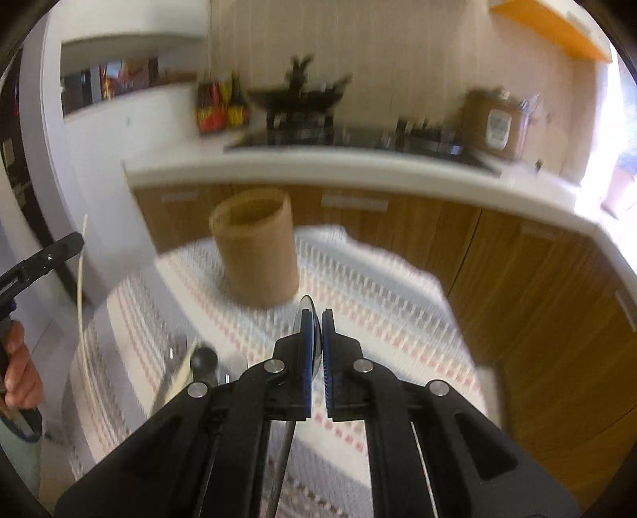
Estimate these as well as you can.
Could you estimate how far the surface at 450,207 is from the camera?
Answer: The estimated depth of the surface at 450,207 from the camera is 0.479 m.
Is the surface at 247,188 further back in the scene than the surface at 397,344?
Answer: yes
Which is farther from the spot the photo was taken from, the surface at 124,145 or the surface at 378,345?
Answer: Comparing the surface at 378,345 and the surface at 124,145, the more distant object is the surface at 124,145.
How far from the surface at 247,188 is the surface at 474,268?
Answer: The real-world distance between the surface at 474,268 and the surface at 247,188 is approximately 0.623 m.
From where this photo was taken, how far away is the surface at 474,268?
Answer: The surface at 474,268 has a depth from the camera of 0.566 m.
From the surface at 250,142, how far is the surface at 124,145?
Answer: Between the surface at 250,142 and the surface at 124,145, the distance is 0.429 m.
